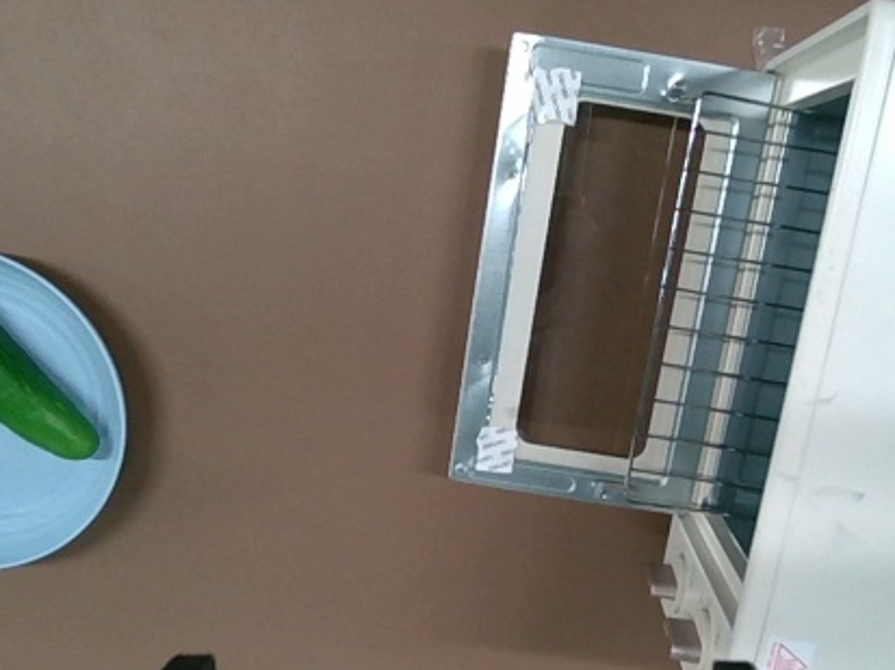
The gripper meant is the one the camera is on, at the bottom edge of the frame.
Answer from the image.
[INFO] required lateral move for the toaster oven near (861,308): right
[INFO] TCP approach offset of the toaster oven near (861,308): 8.8 inches
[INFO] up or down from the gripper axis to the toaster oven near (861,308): up
